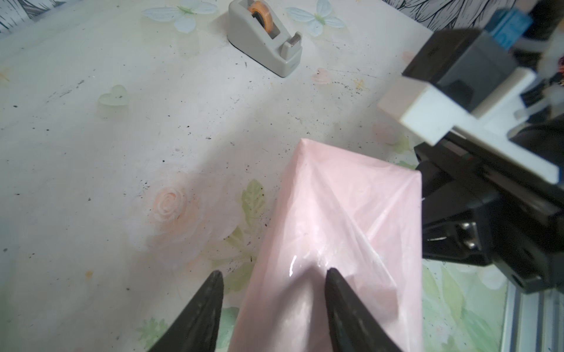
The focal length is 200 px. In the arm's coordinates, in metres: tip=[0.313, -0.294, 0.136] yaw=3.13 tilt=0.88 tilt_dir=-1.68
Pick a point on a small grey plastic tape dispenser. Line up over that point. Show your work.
Small grey plastic tape dispenser: at (265, 45)
Going straight down, the gripper lands at: (273, 283)
Error right in the picture ≈ 0.001 m
Error up in the picture ≈ 0.279 m
Picture right, in the arm's axes = (cos(yaw), sin(yaw)) = (cos(3.13), sin(3.13)) = (-1.000, 0.012)
Picture up, in the arm's axes = (-sin(yaw), cos(yaw)) = (-0.012, -1.000)
Move = error right × picture right + error up × picture up = 0.001 × (-1.000, 0.012) + 0.279 × (-0.012, -1.000) = (-0.004, -0.279) m
New position = tip + move = (0.313, -0.294) + (-0.004, -0.279) = (0.309, -0.573) m
Distance to move = √((-0.004)² + (-0.279)²) = 0.279 m
Lined up already (within 0.02 m)? 0.279 ≥ 0.02, so no
